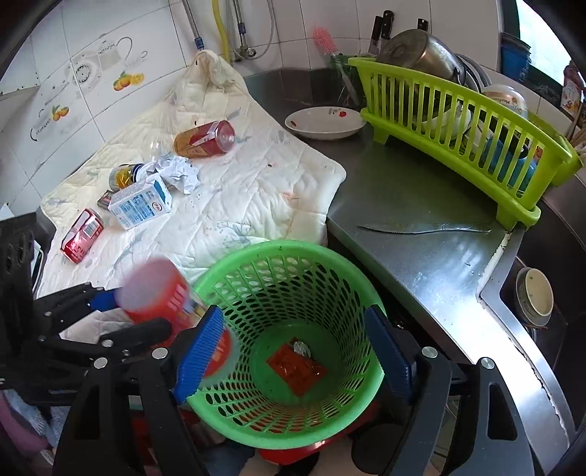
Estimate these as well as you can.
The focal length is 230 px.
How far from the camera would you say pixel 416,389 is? 0.060 m.
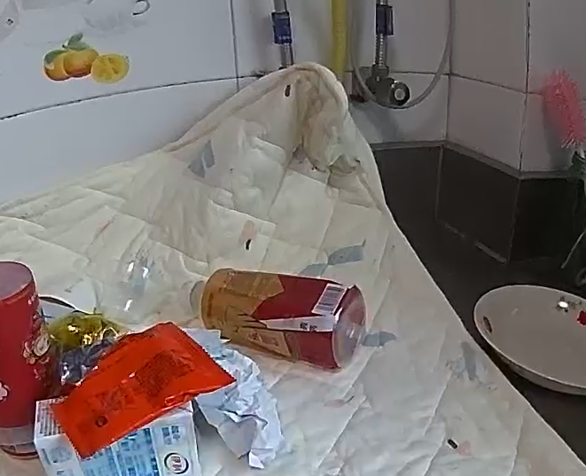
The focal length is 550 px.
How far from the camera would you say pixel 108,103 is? 0.624 m.
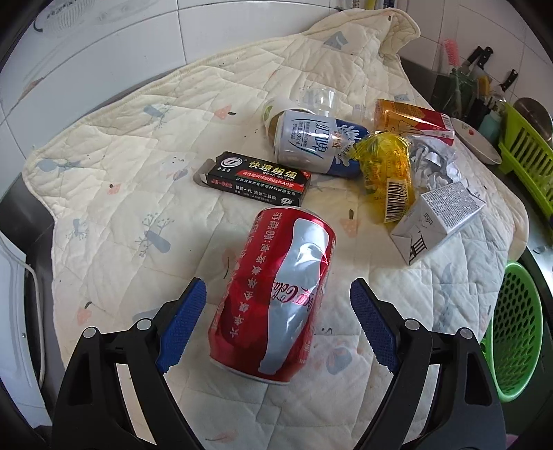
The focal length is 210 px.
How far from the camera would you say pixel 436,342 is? 0.059 m.
